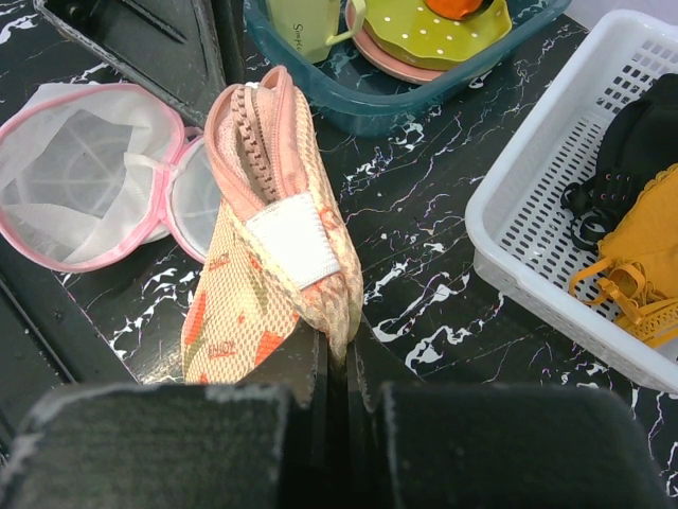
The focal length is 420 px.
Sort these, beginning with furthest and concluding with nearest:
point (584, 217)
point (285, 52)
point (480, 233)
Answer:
point (584, 217)
point (285, 52)
point (480, 233)

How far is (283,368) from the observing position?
86 mm

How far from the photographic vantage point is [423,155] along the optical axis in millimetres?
463

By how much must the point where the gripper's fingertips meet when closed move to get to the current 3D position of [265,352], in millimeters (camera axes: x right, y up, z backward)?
(-30, -18, -18)

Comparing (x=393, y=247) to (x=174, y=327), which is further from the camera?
(x=393, y=247)

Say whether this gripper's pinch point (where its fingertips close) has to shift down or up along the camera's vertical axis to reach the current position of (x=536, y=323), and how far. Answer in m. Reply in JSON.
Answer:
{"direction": "down", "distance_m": 0.043}

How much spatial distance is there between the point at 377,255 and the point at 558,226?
7.69 inches

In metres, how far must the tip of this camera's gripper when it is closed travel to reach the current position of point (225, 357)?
0.07

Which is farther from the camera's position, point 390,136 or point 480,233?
point 390,136

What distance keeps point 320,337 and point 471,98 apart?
47.9 centimetres

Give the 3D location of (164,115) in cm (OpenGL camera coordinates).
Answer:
(-17.2, 13.9, -39.7)

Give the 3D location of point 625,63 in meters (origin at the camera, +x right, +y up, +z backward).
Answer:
(0.309, 0.215, -0.449)

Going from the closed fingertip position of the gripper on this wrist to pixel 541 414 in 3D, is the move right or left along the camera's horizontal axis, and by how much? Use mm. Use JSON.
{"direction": "right", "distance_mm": 17}

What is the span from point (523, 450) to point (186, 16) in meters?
0.18

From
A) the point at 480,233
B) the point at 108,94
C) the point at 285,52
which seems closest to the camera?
the point at 480,233

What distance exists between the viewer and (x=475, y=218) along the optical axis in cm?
31.3

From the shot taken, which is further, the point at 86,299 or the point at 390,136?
the point at 390,136

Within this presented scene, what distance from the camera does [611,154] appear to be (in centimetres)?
41.3

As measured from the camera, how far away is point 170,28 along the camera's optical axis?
154 mm

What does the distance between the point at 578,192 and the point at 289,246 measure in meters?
0.41

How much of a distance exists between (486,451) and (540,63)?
0.62 meters

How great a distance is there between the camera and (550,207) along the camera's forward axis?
442 mm

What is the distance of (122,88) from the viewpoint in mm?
360

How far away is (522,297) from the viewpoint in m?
0.37

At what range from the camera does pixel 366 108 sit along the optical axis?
1.246 ft

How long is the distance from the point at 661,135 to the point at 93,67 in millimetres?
613

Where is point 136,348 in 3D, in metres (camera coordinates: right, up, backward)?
(-0.181, -0.078, -0.361)
